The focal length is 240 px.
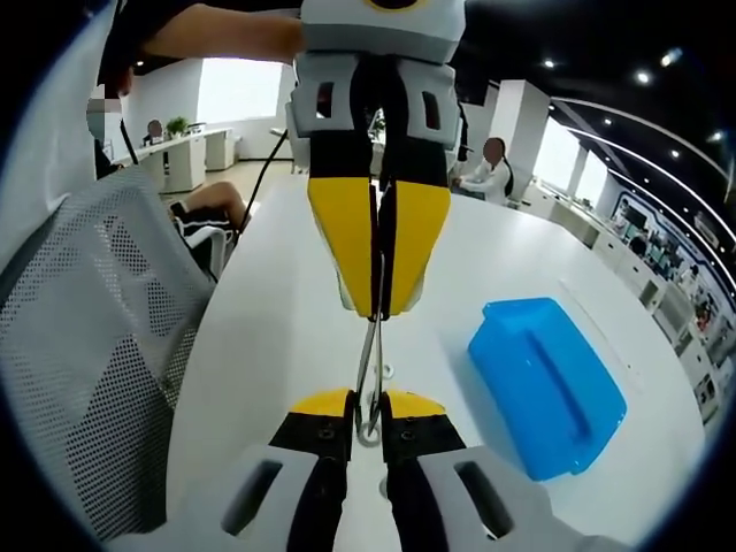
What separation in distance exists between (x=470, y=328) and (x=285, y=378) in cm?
19.1

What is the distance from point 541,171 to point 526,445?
5395mm

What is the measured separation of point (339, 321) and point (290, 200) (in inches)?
12.74

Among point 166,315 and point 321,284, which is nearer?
point 166,315

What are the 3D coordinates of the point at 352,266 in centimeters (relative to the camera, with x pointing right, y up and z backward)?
(-0.5, 0.5, -7.7)

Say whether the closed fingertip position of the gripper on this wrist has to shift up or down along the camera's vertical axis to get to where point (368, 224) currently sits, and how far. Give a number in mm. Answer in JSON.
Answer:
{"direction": "up", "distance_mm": 80}

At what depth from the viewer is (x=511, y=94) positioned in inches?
106.88

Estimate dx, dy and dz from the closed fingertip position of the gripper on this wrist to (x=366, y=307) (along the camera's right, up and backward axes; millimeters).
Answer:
(-5, 53, 46)

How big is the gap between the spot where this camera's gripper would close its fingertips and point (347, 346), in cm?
8.0

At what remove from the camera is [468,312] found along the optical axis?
0.265 m

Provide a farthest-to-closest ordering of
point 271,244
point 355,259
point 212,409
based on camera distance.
point 271,244 → point 212,409 → point 355,259

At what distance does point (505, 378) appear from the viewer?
0.544 ft

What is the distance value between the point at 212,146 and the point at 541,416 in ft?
14.704

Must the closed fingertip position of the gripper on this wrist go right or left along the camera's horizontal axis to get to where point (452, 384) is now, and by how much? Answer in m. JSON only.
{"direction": "right", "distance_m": 0.067}

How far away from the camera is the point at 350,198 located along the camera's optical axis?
0.076 metres

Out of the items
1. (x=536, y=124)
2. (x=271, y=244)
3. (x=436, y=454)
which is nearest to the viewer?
(x=436, y=454)

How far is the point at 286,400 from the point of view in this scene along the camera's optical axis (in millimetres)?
152

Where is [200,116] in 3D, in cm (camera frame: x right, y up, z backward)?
(-315.6, 308.4, -291.5)

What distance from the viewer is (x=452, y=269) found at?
33.6cm

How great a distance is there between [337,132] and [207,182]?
3734 millimetres

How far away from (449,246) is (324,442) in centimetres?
37.9

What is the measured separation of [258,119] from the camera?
3.262 metres

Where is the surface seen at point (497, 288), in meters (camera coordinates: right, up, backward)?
(0.186, -0.009, -0.319)

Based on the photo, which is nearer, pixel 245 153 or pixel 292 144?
pixel 292 144

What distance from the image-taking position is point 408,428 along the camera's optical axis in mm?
74

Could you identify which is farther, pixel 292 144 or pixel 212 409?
pixel 212 409

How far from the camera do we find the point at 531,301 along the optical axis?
0.214 meters
